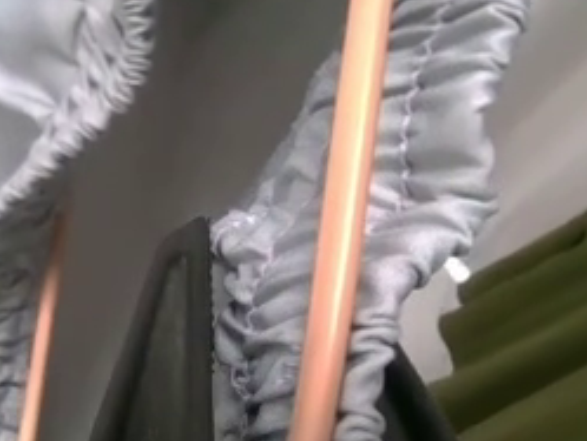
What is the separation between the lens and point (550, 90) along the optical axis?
1.458 meters

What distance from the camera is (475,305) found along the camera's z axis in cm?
87.9

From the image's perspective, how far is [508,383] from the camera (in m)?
0.741

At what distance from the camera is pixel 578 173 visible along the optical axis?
1.426m

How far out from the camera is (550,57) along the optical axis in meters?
1.446

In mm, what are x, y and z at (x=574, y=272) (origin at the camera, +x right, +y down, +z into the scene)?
(265, 51, 767)

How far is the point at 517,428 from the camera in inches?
25.82

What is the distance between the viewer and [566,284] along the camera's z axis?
2.535 ft

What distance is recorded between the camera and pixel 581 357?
0.676 meters

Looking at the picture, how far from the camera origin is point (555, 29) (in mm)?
1426
